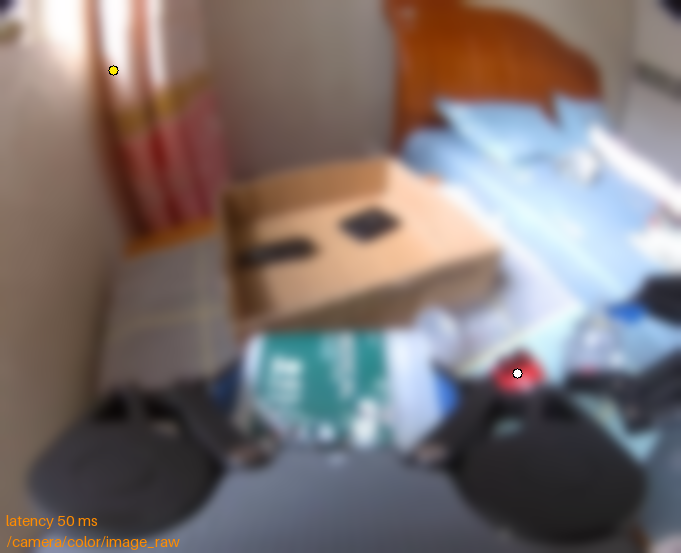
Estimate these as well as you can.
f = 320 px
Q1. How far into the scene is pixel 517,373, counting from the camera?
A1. 22.8 cm

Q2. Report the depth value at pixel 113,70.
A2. 32.2 cm

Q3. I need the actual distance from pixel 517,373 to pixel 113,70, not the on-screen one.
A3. 66.6 cm

